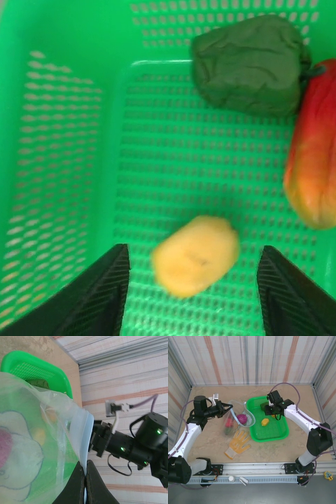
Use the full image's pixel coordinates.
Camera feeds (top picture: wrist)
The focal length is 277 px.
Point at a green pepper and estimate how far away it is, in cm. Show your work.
Position in the image: (250, 63)
Edge pixels: (191, 70), (310, 63)
Apparent size = sqrt((310 - 191)^2 + (70 - 63)^2) = 119 px
Actual size: about 8.2 cm
Depth = focal length * actual size / apparent size = 277 * 8.2 / 119 = 19.1 cm
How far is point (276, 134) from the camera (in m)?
0.22
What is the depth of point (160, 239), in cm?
23.6
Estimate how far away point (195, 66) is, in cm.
19.4
